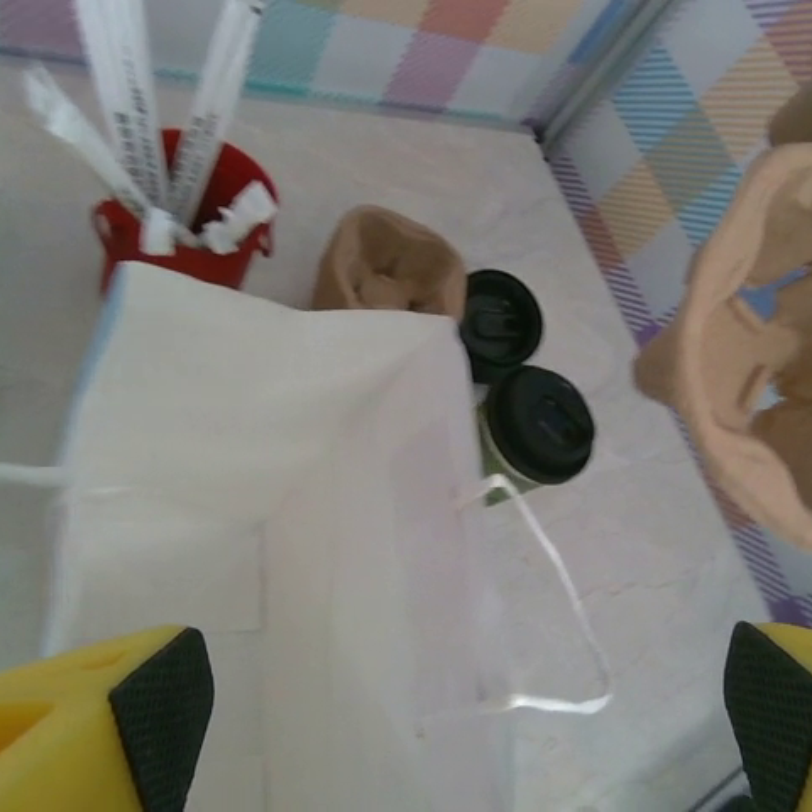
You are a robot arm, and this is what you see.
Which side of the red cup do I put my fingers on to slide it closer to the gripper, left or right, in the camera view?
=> left
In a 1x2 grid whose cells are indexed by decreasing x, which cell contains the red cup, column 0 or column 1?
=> column 1
